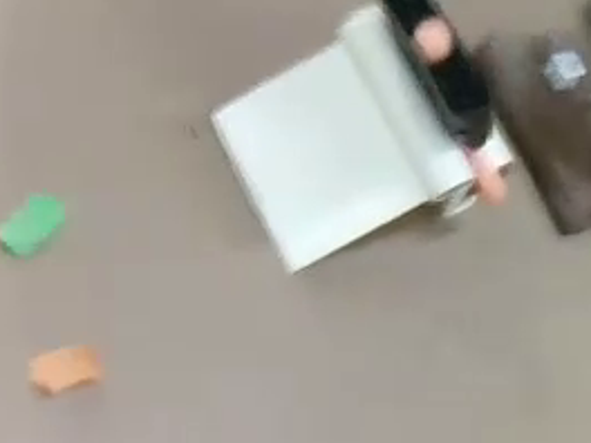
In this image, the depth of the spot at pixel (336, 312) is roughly 0.443 metres.
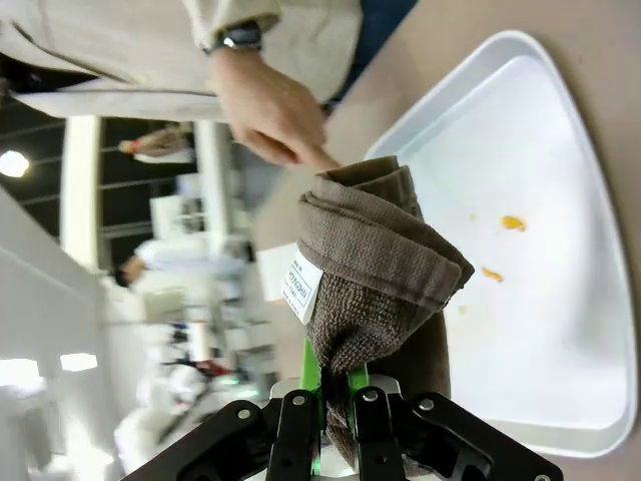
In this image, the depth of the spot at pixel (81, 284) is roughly 4.276 metres.
